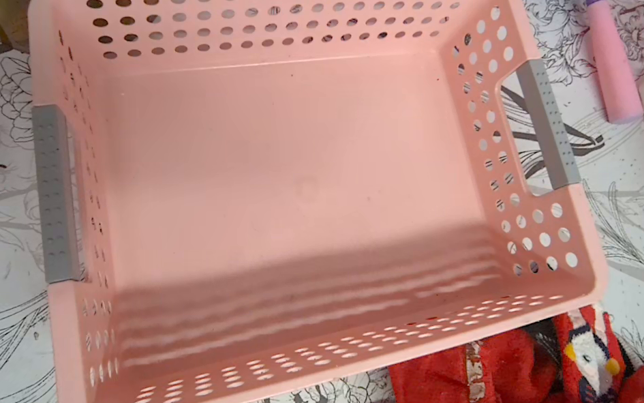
(1) Please identify which of pixel [178, 167] and pixel [48, 24] is nearest the camera.
Solution: pixel [48, 24]
(2) Please identify which of pixel [160, 126] and pixel [61, 4] is nearest the camera.
Solution: pixel [61, 4]
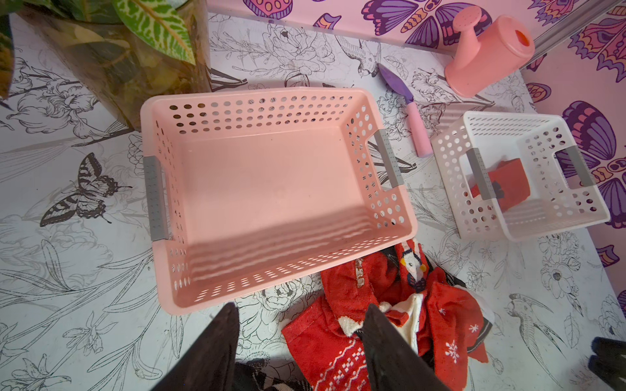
(3) Please identify which of pixel [293, 170] and pixel [165, 219] is nearest the camera.
Solution: pixel [165, 219]
(4) Please identify which of pixel [135, 52] and pixel [248, 176] is nearest the camera.
Solution: pixel [135, 52]
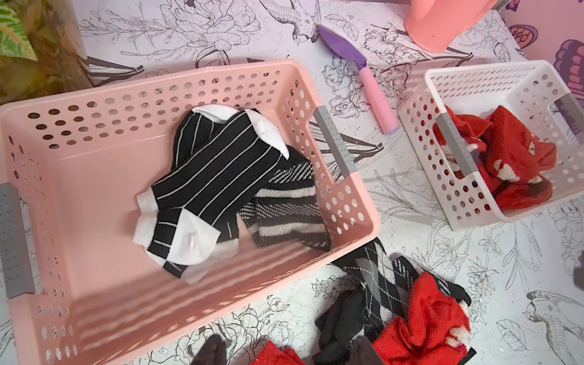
(5) Please identify which of pixel [558, 12] and pixel [180, 192] is nearest the camera.
Solution: pixel [180, 192]
(6) Please identify which of pixel [491, 124] and pixel [179, 78] is nearest the camera.
Solution: pixel [179, 78]
